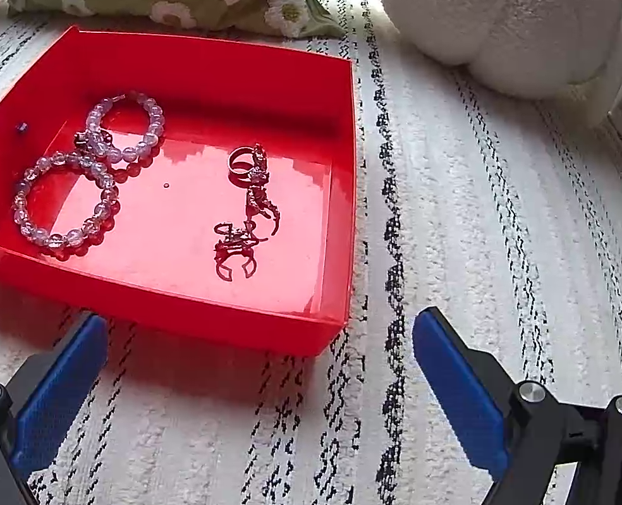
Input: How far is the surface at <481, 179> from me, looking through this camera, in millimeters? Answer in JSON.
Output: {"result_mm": 276}
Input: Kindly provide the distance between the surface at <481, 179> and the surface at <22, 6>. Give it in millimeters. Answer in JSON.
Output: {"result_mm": 518}
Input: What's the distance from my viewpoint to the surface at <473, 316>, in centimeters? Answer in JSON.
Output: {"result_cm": 21.4}
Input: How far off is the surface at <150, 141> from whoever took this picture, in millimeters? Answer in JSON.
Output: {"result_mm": 226}
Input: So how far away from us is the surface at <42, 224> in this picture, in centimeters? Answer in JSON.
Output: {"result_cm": 18.9}
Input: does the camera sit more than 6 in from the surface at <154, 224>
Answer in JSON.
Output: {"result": true}
